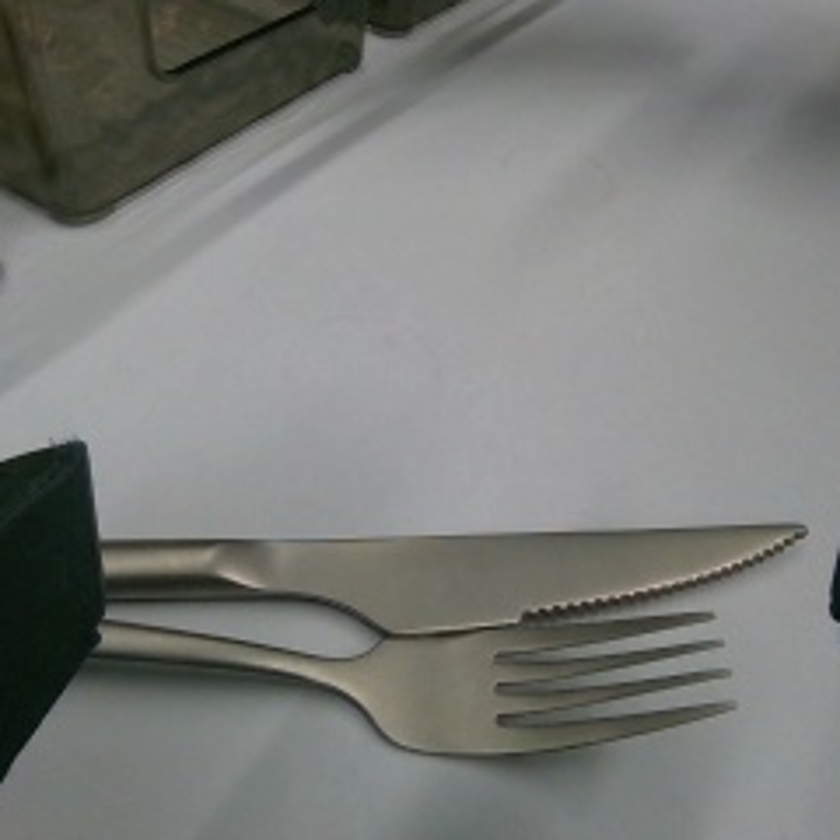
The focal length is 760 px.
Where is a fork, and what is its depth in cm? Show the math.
Pixel: (453, 691)
Endpoints: (414, 640), (416, 752)
Span in the image = √((416 - 414)² + (752 - 640)²) = 112 px
Actual span ≈ 2.0 cm
Distance from the camera = focal length × actual span / span in the image = 760 × 2.0 / 112 = 13.6 cm
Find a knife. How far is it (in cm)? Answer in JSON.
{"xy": [421, 586], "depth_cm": 15.5}
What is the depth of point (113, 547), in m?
0.152
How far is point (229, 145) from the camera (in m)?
0.256
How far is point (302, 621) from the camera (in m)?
0.148
